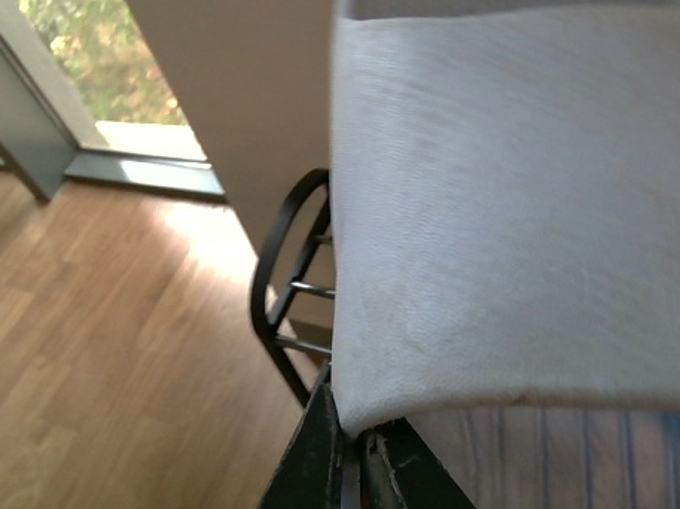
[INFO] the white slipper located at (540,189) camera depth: 3.4 inches
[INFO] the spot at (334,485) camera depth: 2.8 inches
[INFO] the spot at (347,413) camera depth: 3.2 inches
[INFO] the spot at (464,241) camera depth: 3.3 inches
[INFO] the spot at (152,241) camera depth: 54.3 inches
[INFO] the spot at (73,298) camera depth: 51.5 inches
